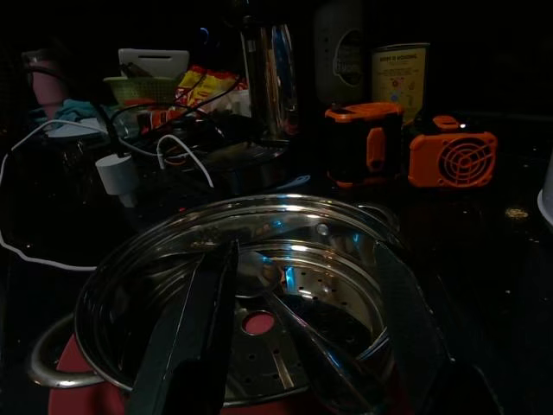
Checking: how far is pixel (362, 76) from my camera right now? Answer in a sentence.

I'd estimate 45.7 centimetres.

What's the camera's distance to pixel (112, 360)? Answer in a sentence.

That's 14.7 centimetres.

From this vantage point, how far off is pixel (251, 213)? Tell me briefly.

About 26.2 centimetres from the camera.

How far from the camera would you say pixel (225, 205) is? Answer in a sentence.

Pixel (225, 205) sits about 26.4 centimetres away.

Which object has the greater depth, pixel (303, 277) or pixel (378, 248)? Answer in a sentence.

Pixel (303, 277) is further.

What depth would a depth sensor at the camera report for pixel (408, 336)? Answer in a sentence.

The camera is 7.8 centimetres from pixel (408, 336).

